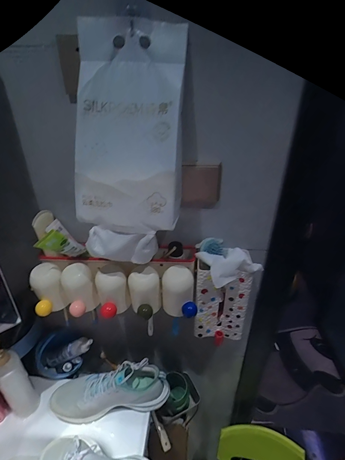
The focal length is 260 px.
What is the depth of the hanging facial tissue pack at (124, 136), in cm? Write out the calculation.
Opposite edges: (133, 17), (128, 232)
Physical size across the view ≈ 36.9 cm
Apparent size = √((133 − 128)² + (232 − 17)²) = 215 px
Distance from the camera = focal length × physical size ÷ apparent size = 260 × 36.9 ÷ 215 = 44.6 cm
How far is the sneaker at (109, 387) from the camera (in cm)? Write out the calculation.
Opposite edges: (49, 402), (167, 380)
Physical size across the view ≈ 30.6 cm
Apparent size = √((167 − 49)² + (402 − 380)²) = 120 px
Distance from the camera = focal length × physical size ÷ apparent size = 260 × 30.6 ÷ 120 = 66.3 cm
